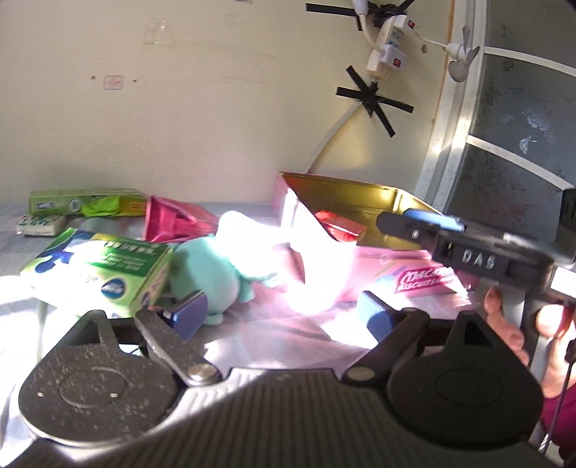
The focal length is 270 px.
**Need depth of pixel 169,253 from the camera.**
19.7 centimeters.

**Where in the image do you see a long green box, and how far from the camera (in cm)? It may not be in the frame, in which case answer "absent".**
86,205, 27.5 centimeters

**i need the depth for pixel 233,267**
22.2 centimeters.

